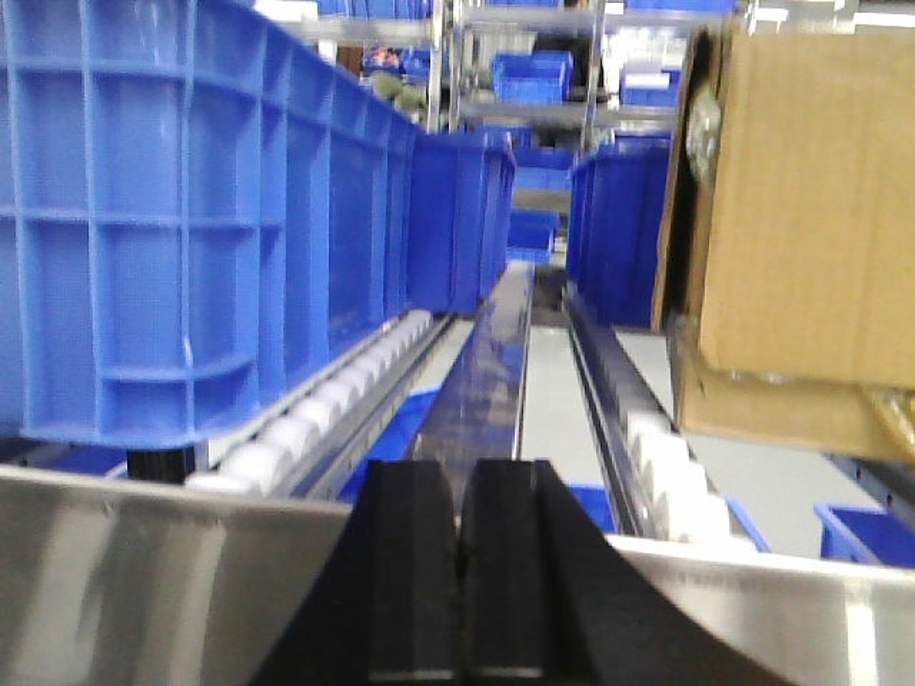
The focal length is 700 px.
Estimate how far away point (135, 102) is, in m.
0.240
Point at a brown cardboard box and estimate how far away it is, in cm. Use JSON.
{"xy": [794, 215], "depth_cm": 31.6}
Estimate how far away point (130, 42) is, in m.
0.237
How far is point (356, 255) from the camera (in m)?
0.468
